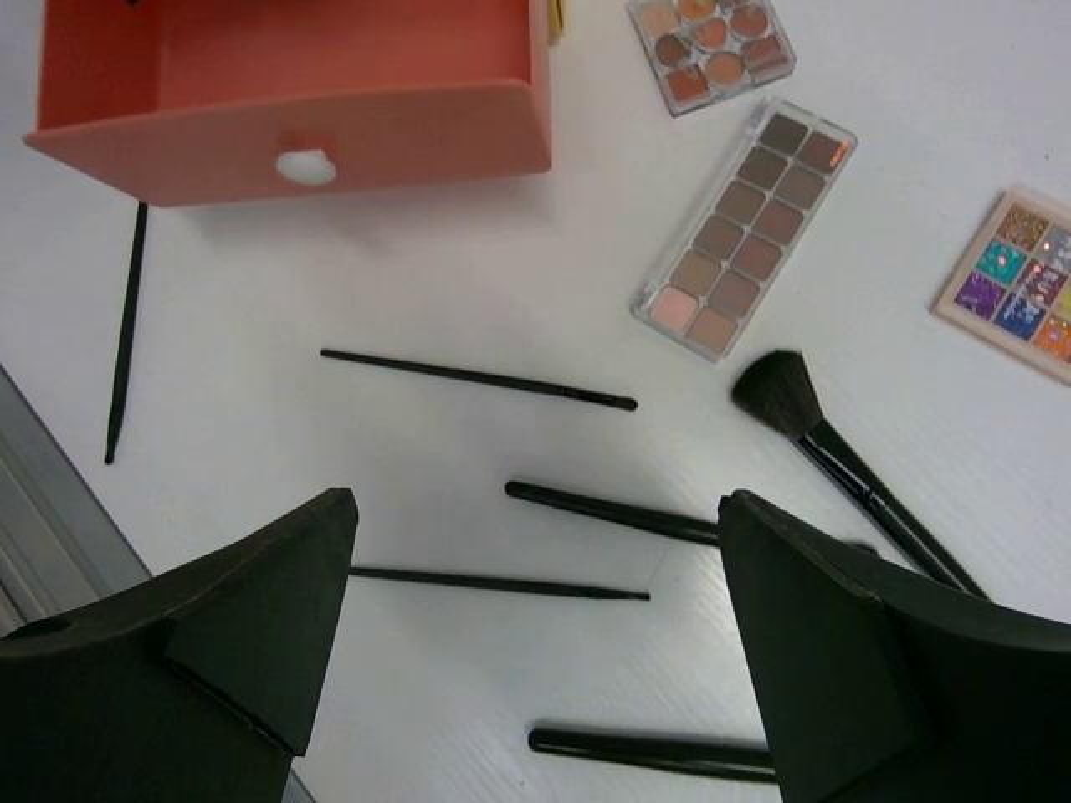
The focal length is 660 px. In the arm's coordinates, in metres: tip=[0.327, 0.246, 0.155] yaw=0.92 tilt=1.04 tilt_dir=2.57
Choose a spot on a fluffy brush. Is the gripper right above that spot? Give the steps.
Fluffy brush: pixel (837, 454)
Where the gripper would land: (590, 518)
Error right in the image ≈ 0.114 m
Error up in the image ≈ 0.027 m
Image right, in the arm's axes = (cos(yaw), sin(yaw)) = (cos(0.92), sin(0.92)) = (0.606, 0.796)
Image up, in the arm's axes = (-sin(yaw), cos(yaw)) = (-0.796, 0.606)
Move = error right × image right + error up × image up = 0.114 × (0.606, 0.796) + 0.027 × (-0.796, 0.606) = (0.048, 0.107) m
Target = tip + move = (0.327, 0.246) + (0.048, 0.107) = (0.375, 0.353) m
Distance to move = √(0.048² + 0.107²) = 0.117 m
Lined up (within 0.02 m)? 0.117 ≥ 0.02, so no
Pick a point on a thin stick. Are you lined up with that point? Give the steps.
Thin stick: pixel (497, 583)
Where the gripper would land: (590, 518)
Error right in the image ≈ -0.045 m
Error up in the image ≈ -0.030 m
Image right, in the arm's axes = (cos(yaw), sin(yaw)) = (cos(0.92), sin(0.92)) = (0.606, 0.796)
Image up, in the arm's axes = (-sin(yaw), cos(yaw)) = (-0.796, 0.606)
Move = error right × image right + error up × image up = -0.045 × (0.606, 0.796) + (-0.030) × (-0.796, 0.606) = (-0.003, -0.054) m
Target = tip + move = (0.327, 0.246) + (-0.003, -0.054) = (0.324, 0.192) m
Distance to move = √((-0.003)² + (-0.054)²) = 0.054 m
Lined up (within 0.02 m)? 0.054 ≥ 0.02, so no
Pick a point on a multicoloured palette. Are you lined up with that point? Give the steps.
Multicoloured palette: pixel (1021, 276)
Where the gripper would land: (590, 518)
Error right in the image ≈ 0.204 m
Error up in the image ≈ 0.108 m
Image right, in the arm's axes = (cos(yaw), sin(yaw)) = (cos(0.92), sin(0.92)) = (0.606, 0.796)
Image up, in the arm's axes = (-sin(yaw), cos(yaw)) = (-0.796, 0.606)
Move = error right × image right + error up × image up = 0.204 × (0.606, 0.796) + 0.108 × (-0.796, 0.606) = (0.038, 0.228) m
Target = tip + move = (0.327, 0.246) + (0.038, 0.228) = (0.365, 0.474) m
Distance to move = √(0.038² + 0.228²) = 0.231 m
Lined up (within 0.02 m)? 0.231 ≥ 0.02, so no
